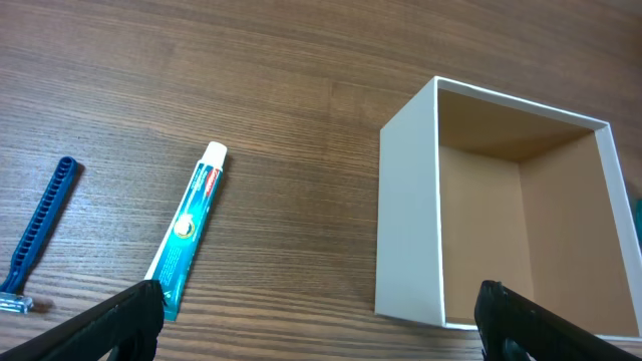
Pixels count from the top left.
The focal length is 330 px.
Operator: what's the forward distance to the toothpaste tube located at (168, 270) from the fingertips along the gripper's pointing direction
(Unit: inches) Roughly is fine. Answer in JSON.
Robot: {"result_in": 5}
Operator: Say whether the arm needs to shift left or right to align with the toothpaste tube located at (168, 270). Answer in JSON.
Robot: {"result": "left"}
